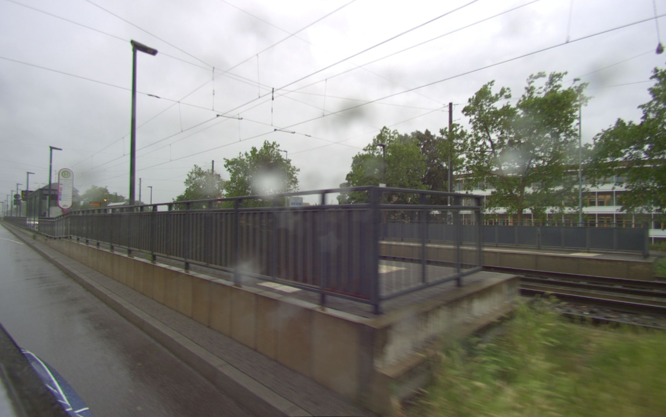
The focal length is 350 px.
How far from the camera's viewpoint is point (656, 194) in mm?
21487

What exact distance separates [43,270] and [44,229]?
11.2 m

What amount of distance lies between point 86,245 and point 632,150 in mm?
27504

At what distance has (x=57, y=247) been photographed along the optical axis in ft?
42.2

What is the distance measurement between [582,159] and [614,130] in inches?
291

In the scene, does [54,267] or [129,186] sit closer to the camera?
[129,186]

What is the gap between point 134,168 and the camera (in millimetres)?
7735

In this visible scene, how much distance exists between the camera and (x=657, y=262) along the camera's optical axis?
8032 millimetres

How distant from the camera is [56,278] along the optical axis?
802 cm

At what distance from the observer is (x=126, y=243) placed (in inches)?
279

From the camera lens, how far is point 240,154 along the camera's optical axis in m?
50.9

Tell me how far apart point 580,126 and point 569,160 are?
19.4ft

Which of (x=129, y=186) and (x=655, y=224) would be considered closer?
(x=129, y=186)

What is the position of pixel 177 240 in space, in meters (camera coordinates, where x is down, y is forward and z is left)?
(0.49, 5.22, 2.27)

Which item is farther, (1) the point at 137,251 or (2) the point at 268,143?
(2) the point at 268,143

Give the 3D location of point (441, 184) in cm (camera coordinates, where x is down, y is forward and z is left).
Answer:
(-245, 3820, -1257)

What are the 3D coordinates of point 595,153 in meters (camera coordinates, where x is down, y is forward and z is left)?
(-3.53, 23.54, -18.20)

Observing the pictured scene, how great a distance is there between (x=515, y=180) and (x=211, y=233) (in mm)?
26721

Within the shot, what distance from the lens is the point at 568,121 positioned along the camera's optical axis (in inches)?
859

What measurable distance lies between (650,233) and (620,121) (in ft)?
64.6

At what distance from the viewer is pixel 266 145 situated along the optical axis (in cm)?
5004

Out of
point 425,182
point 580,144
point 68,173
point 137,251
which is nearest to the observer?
point 137,251

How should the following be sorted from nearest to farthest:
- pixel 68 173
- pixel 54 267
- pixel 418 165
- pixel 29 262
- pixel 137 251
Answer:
pixel 137 251, pixel 54 267, pixel 29 262, pixel 68 173, pixel 418 165
